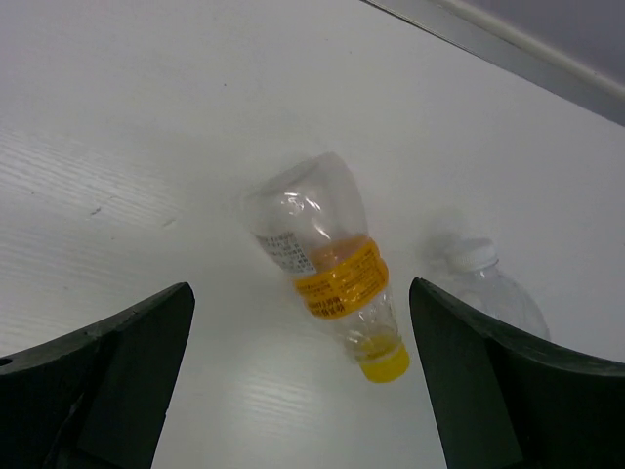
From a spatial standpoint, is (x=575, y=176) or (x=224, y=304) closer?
(x=224, y=304)

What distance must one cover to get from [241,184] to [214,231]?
0.120 ft

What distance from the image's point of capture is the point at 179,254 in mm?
254

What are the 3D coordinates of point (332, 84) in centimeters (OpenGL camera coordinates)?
(1.3, 10.8, -27.2)

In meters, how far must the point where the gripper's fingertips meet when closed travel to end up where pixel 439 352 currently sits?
0.06

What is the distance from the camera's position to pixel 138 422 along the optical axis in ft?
0.34

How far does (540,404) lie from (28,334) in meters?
0.28

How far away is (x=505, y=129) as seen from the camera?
11.82 inches

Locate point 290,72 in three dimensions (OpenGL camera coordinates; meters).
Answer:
(-0.017, 0.114, -0.266)

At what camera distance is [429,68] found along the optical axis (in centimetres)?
28.7

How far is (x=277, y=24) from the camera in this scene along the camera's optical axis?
0.26 m

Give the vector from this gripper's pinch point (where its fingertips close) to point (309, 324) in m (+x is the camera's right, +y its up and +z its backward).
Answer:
(0.001, -0.042, -0.123)

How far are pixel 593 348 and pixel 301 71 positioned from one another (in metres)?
0.32

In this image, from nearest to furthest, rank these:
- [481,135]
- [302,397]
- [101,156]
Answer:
1. [101,156]
2. [302,397]
3. [481,135]

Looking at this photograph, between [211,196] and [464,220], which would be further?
[464,220]

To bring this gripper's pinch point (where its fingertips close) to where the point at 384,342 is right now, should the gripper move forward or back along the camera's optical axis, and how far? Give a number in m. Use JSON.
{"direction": "forward", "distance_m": 0.098}

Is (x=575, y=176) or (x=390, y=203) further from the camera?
(x=575, y=176)

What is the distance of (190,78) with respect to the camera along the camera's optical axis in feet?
0.83

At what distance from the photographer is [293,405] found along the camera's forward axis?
0.27 metres

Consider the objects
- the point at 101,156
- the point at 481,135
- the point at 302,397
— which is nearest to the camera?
the point at 101,156

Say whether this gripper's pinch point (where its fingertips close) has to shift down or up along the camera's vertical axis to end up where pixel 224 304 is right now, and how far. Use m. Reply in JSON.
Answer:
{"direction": "down", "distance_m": 0.026}

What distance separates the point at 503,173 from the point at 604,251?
115 mm

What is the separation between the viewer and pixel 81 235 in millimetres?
242

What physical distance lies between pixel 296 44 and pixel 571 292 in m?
0.29

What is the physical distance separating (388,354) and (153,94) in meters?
0.23

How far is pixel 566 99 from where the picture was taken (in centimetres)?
31.2

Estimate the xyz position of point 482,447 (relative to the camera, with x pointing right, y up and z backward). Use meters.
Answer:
(0.037, -0.046, -0.084)
